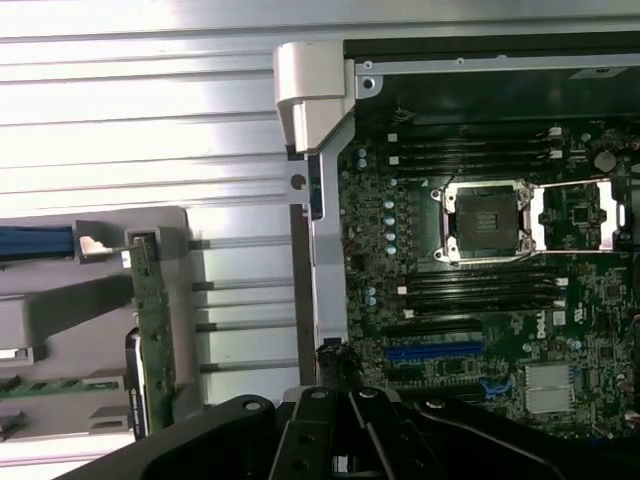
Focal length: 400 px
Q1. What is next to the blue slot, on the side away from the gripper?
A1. A row of black memory slots is next to it.

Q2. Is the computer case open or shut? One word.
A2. Open

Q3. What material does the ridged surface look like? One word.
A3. Metal

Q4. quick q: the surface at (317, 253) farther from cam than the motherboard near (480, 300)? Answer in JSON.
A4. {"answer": false}

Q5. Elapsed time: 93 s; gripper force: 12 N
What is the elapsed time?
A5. 93 s

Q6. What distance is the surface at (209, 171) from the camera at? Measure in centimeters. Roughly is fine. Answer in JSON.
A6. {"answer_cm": 37}

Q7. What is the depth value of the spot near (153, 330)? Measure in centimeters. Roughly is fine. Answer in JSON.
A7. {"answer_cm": 31}

